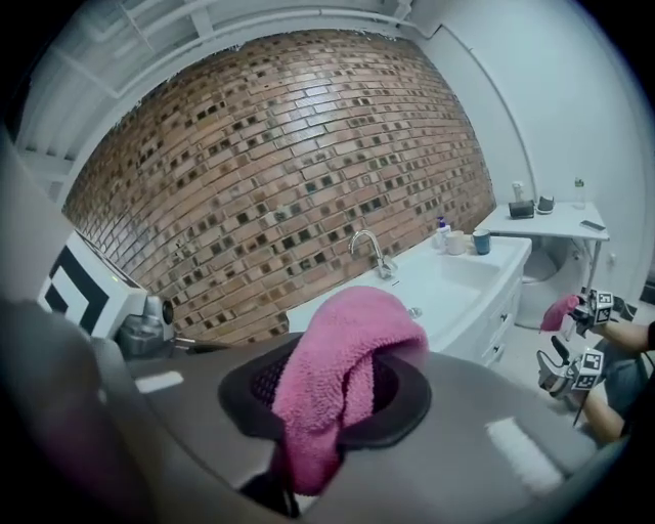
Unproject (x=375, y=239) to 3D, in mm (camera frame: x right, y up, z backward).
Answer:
(204, 78, -653)

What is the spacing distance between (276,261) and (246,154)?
49.6cm

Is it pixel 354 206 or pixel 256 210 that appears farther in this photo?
pixel 354 206

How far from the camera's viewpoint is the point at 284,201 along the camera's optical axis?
0.62m

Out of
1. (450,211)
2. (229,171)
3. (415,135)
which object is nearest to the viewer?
(229,171)

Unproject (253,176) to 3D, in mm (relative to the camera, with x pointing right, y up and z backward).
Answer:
(-318, 346, -576)

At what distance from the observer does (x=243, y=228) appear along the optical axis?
23.98 inches

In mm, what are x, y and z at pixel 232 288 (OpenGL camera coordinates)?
(-443, -141, -647)

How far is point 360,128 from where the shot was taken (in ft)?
2.02

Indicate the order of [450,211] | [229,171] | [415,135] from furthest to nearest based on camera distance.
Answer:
[450,211], [415,135], [229,171]

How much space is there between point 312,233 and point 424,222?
0.62 m

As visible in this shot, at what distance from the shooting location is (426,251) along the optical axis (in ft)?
2.44

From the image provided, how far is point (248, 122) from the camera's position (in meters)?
0.52

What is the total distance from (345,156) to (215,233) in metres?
0.68

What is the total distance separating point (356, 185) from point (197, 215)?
0.74 metres

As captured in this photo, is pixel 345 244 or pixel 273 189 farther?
pixel 345 244

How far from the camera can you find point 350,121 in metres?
0.60

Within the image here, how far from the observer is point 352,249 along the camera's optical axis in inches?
24.72

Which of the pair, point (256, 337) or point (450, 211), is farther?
point (450, 211)

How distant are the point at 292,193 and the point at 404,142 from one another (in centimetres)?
66.1

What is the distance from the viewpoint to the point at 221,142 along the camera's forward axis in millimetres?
514

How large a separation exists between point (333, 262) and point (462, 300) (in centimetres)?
54.0

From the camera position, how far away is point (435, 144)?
69.9 centimetres
